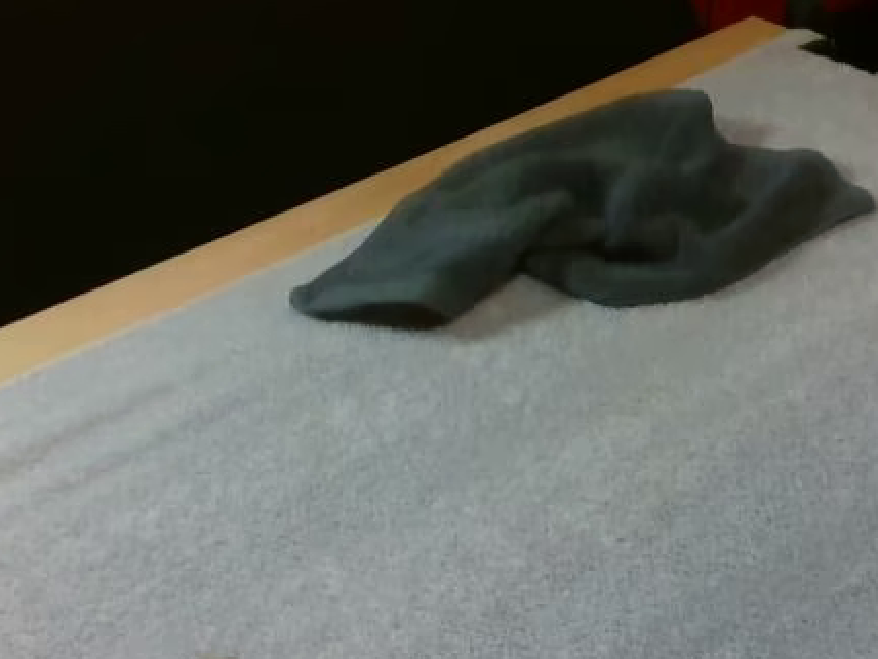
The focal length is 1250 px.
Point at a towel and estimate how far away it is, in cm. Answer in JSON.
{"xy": [624, 202], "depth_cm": 67.9}
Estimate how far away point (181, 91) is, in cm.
85.9
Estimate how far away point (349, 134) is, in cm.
91.3
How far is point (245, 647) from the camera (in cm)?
49.8
